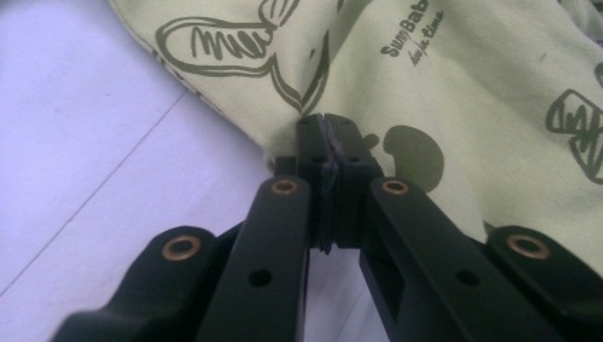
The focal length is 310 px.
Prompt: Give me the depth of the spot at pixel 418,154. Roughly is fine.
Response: 10 centimeters.

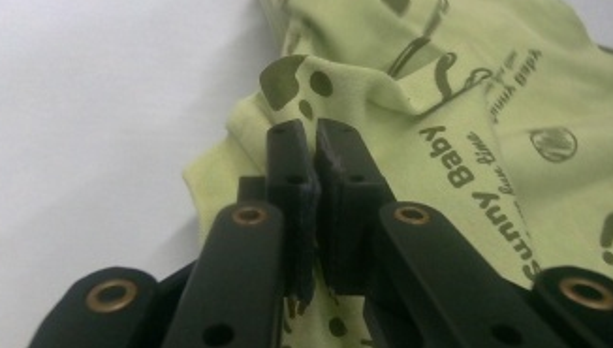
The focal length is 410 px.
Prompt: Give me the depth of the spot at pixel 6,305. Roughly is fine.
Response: 13 centimeters.

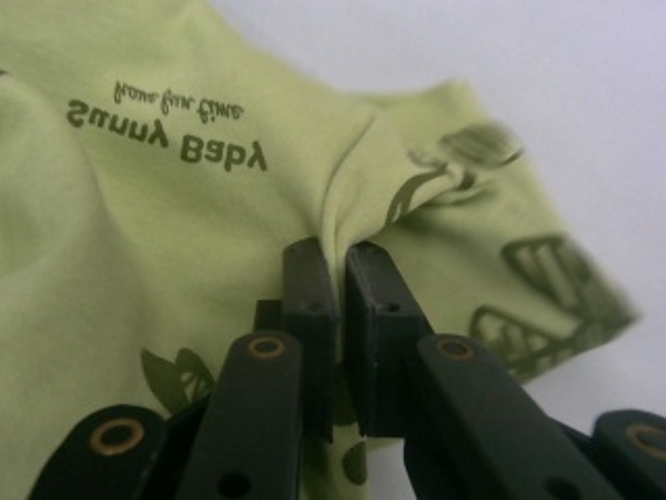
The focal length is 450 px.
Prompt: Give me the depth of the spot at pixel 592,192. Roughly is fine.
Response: 15 centimeters.

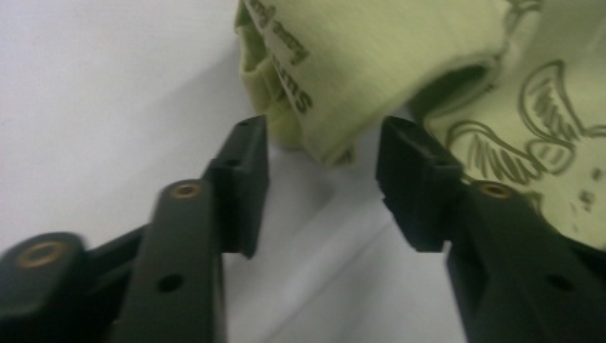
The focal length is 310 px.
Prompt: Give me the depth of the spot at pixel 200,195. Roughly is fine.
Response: 8 centimeters.

